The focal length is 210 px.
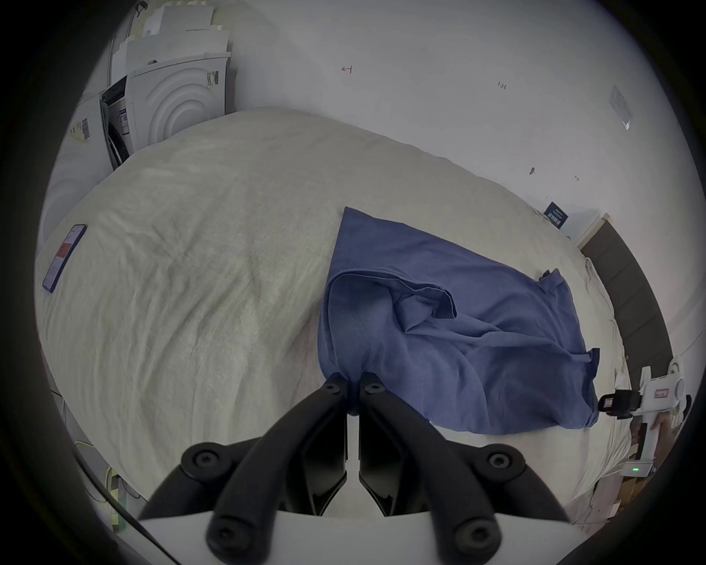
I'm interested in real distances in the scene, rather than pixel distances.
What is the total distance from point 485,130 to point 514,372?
0.970 m

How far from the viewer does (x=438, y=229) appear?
1.156 ft

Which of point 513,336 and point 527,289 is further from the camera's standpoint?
point 527,289

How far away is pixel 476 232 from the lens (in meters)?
0.393

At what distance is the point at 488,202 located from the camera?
1.811ft

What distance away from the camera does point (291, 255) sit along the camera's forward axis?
0.244 metres

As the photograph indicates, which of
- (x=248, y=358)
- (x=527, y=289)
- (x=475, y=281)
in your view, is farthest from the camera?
(x=527, y=289)

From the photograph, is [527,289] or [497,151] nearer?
[527,289]

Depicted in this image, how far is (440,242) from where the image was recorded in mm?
313

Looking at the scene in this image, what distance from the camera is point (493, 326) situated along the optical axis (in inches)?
9.20

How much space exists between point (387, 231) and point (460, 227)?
196 mm

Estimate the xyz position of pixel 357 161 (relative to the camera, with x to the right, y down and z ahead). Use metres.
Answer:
(0.010, -0.298, 0.453)

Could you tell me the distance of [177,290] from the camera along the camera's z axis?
181mm

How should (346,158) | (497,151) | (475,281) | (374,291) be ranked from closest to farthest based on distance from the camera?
(374,291) < (475,281) < (346,158) < (497,151)

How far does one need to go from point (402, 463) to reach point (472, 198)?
660mm

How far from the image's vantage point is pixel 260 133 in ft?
1.518

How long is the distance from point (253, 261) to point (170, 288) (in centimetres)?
10.9

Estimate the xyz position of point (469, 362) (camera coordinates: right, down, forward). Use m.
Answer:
(0.130, 0.089, 0.201)

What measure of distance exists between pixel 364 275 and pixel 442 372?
0.420ft

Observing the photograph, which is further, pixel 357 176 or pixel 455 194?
pixel 455 194

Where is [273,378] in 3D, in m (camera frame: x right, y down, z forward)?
(-0.072, 0.085, 0.165)

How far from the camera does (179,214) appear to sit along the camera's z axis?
0.238m

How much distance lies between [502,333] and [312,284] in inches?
9.92
